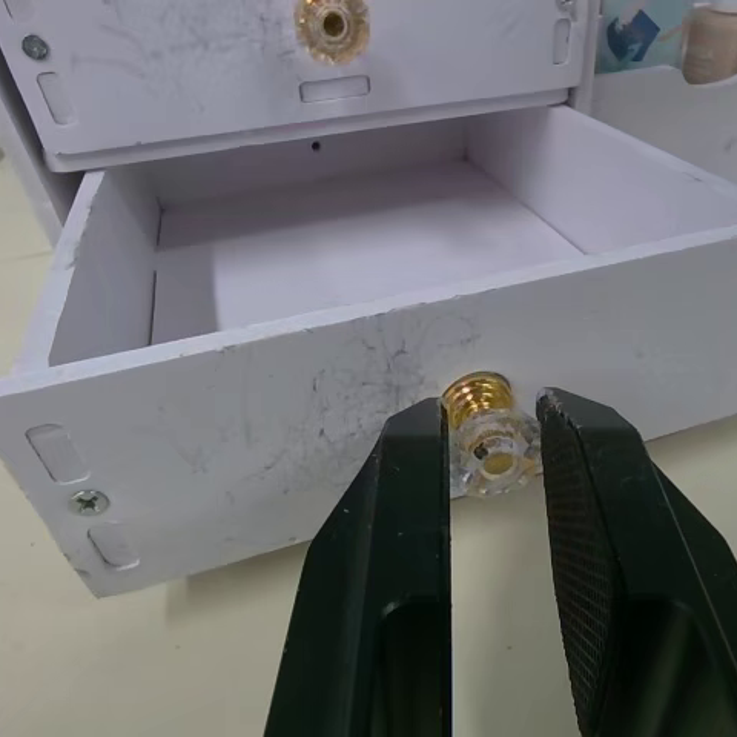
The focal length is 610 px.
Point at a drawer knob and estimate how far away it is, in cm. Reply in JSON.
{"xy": [495, 453], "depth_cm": 10.1}
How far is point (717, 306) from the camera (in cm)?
11.6
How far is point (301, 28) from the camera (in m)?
0.160
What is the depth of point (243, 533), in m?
0.111
